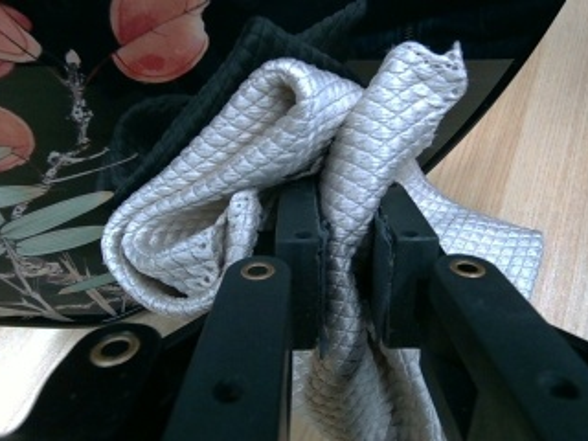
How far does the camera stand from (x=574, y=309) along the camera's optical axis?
119 millimetres

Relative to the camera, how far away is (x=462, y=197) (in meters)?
0.14

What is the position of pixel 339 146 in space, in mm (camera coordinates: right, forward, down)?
(10, 90, -17)

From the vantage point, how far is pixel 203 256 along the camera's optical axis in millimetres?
96

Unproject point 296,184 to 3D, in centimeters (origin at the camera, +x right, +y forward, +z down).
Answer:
(0.1, 9.9, -0.9)

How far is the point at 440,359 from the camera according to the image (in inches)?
2.80

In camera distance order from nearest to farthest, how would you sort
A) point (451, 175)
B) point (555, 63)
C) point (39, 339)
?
point (39, 339), point (451, 175), point (555, 63)

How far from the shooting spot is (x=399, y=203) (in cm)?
8.9

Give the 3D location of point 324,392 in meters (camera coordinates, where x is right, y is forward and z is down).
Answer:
(0.007, 0.090, 0.039)

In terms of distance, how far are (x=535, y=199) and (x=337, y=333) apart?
9.6cm

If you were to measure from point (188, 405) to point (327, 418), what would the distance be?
5.5 centimetres

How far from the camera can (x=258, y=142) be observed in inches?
3.33

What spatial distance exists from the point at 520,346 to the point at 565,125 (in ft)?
0.45

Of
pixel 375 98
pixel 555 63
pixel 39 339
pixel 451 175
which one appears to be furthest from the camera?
pixel 555 63

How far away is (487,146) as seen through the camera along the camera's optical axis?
147 millimetres

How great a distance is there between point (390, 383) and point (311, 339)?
1.01 inches

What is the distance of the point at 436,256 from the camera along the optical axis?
75 mm

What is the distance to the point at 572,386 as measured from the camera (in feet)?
0.15

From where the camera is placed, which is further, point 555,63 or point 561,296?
point 555,63

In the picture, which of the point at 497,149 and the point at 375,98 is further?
the point at 497,149

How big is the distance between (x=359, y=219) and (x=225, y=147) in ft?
0.11

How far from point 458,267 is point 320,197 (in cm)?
3.7

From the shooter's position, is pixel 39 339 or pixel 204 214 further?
pixel 39 339
